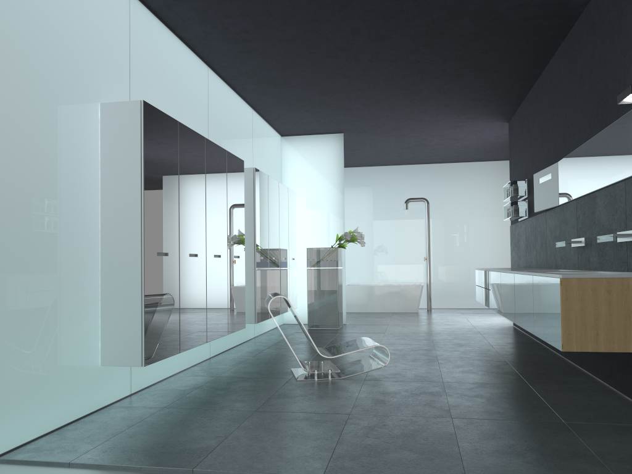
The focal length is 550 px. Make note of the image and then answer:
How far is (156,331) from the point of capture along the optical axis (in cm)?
471

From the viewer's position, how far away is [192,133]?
18.2 feet

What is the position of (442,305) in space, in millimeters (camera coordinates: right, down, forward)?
(3258, 1468, 14125)

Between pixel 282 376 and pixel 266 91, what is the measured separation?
14.6ft

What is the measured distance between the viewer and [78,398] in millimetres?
4260

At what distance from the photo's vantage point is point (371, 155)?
13.2m

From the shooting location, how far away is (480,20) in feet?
19.4

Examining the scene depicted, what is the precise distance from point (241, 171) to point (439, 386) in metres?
3.68

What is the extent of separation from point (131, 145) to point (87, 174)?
43cm

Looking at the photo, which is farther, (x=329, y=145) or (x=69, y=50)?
(x=329, y=145)

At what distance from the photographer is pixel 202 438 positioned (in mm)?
3745

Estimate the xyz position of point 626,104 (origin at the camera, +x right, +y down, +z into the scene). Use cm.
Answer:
(262, -122, 461)

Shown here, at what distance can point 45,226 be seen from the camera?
392 centimetres

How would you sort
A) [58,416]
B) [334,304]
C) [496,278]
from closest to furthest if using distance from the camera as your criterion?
[58,416] → [496,278] → [334,304]

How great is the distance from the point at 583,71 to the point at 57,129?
16.8 ft

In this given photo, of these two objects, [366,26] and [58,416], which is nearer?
[58,416]

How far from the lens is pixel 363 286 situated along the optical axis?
43.7 ft

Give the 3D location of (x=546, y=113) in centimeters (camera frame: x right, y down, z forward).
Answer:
(310, -182, 736)

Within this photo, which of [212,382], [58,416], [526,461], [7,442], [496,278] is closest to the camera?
[526,461]

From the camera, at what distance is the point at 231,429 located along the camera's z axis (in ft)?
12.9

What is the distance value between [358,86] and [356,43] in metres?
1.58

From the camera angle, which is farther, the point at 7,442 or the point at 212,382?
the point at 212,382

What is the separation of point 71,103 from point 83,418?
8.05ft
